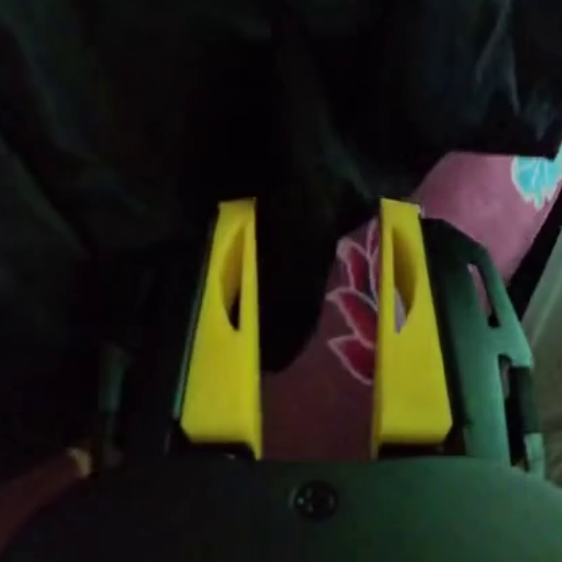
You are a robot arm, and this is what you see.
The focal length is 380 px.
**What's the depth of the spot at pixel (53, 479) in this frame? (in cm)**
Roughly 18.3 cm from the viewpoint.

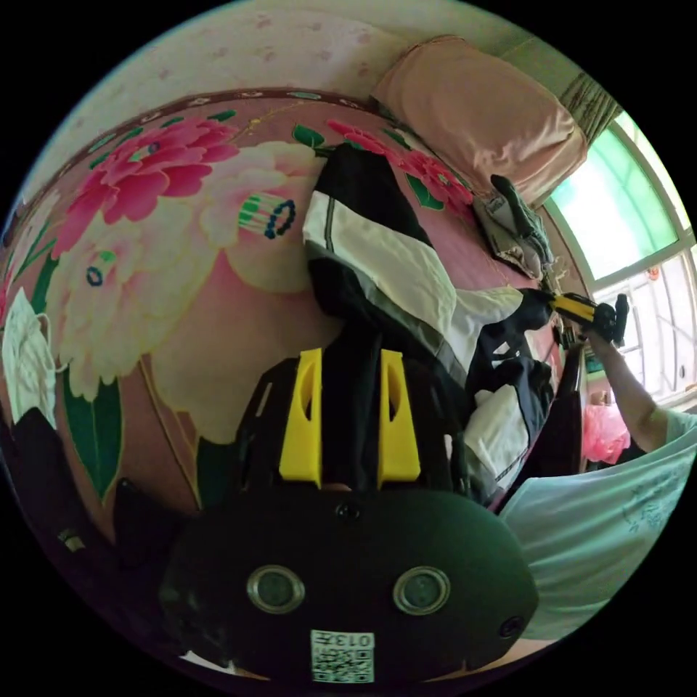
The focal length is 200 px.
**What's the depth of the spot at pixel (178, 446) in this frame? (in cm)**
Roughly 19.2 cm from the viewpoint.

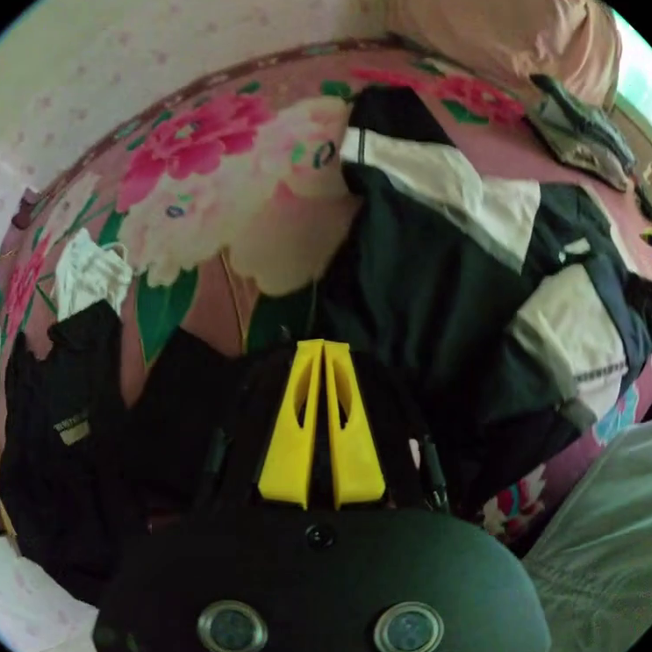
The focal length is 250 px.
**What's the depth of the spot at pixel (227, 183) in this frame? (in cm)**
Roughly 51.5 cm from the viewpoint.

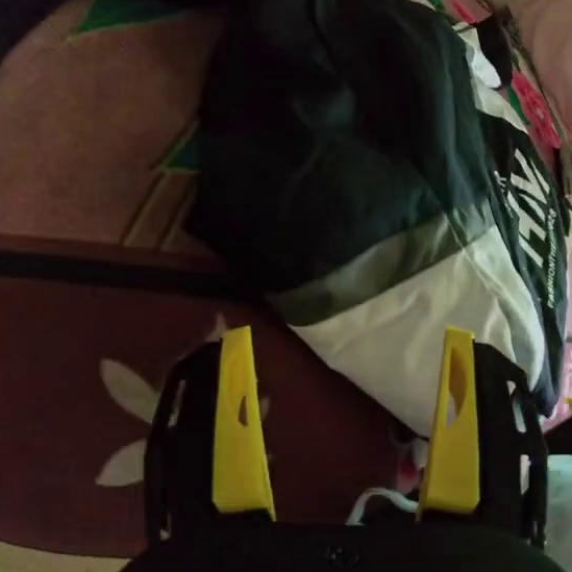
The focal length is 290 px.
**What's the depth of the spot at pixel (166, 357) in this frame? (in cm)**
Roughly 20.0 cm from the viewpoint.

